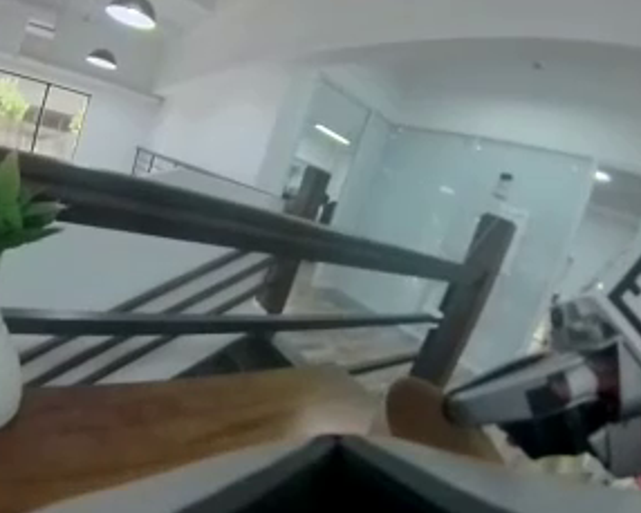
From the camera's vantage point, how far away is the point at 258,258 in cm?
246.9

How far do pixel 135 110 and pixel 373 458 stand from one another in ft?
23.690

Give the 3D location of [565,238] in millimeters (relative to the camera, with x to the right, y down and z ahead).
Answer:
(2294, -185, 2771)

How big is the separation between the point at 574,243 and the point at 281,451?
13.040ft

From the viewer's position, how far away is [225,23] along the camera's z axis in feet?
12.701

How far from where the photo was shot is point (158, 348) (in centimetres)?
203.8

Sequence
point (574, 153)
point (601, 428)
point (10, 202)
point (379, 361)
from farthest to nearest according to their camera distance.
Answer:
point (574, 153), point (379, 361), point (10, 202), point (601, 428)

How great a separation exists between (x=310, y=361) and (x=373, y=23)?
2413 mm

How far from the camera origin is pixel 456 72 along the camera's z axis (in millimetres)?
3573

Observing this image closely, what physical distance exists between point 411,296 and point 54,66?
22.284 feet

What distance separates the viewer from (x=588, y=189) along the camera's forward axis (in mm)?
2667

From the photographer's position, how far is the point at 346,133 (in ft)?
13.006

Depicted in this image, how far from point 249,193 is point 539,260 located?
269.9cm

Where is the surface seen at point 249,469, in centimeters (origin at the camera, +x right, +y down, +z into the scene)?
(-1.9, 5.5, 7.8)

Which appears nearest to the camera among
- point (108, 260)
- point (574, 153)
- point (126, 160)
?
point (108, 260)

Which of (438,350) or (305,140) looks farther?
(305,140)

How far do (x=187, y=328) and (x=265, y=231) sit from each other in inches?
9.11

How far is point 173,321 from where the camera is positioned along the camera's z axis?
0.576 metres

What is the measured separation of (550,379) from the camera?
193mm

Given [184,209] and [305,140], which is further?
[305,140]

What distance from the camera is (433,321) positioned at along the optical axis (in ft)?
4.279

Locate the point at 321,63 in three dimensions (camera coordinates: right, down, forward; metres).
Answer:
(0.007, -1.653, 2.697)

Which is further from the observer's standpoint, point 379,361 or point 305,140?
point 305,140
